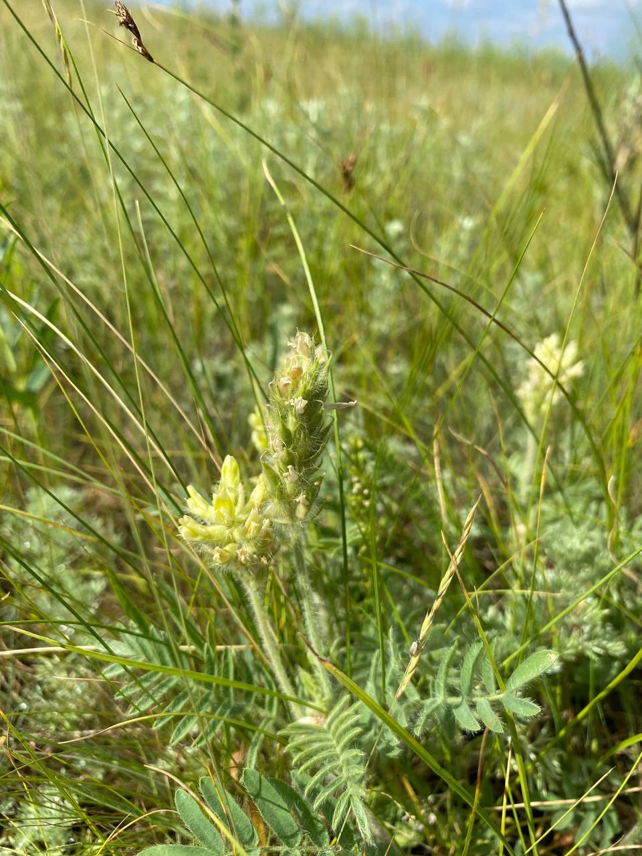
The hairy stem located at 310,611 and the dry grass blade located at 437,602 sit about 3.7 cm from each other.
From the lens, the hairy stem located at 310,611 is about 22.7 cm away.
